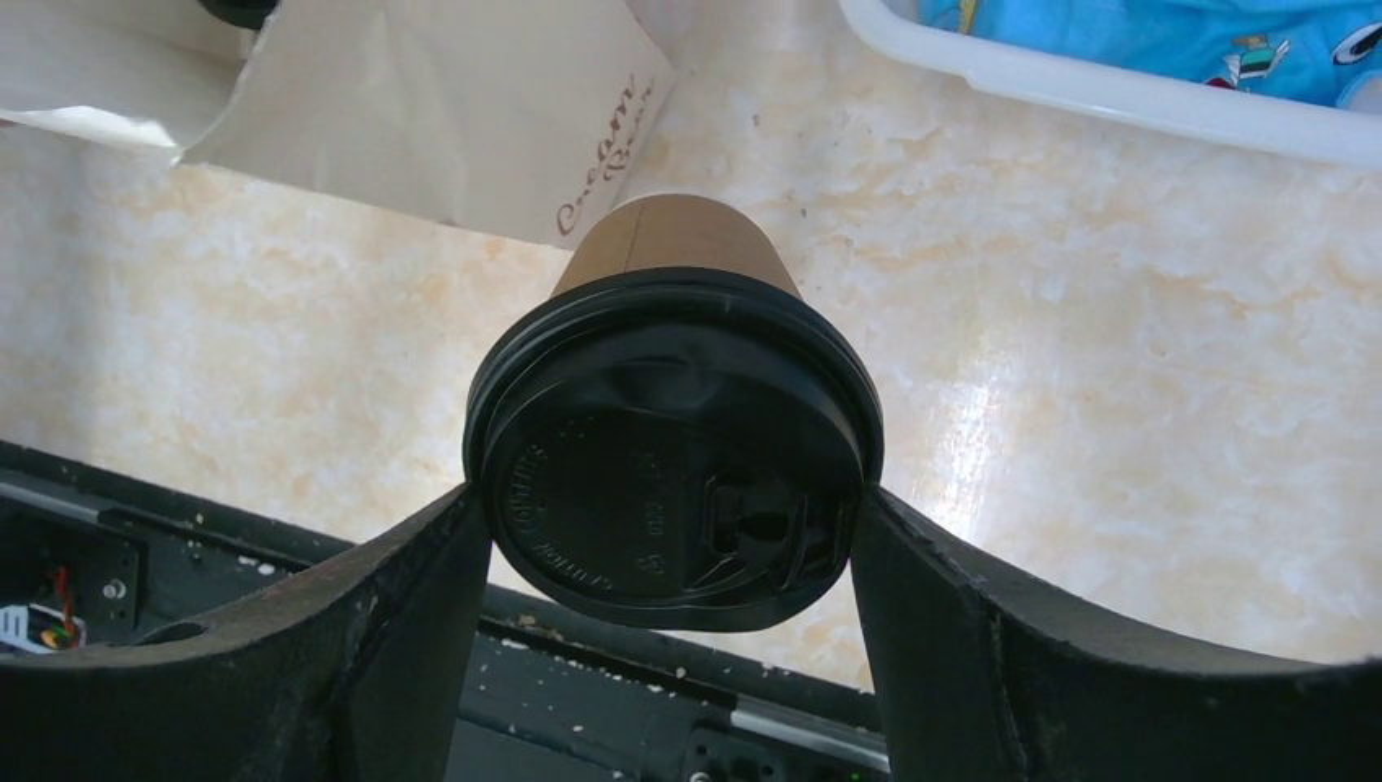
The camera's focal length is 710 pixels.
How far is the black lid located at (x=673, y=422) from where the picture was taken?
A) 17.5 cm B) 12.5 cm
B)
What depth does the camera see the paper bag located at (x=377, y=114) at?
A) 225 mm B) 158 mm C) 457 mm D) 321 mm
A)
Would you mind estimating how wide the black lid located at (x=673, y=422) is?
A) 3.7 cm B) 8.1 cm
B)
